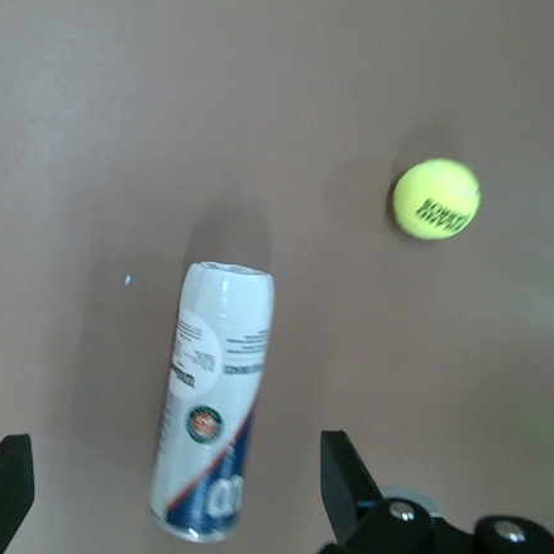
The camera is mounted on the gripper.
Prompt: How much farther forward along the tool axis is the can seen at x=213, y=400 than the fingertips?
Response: 19.9 cm.

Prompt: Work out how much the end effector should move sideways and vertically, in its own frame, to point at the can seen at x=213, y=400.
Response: Right: 1.6 cm and down: 6.7 cm.

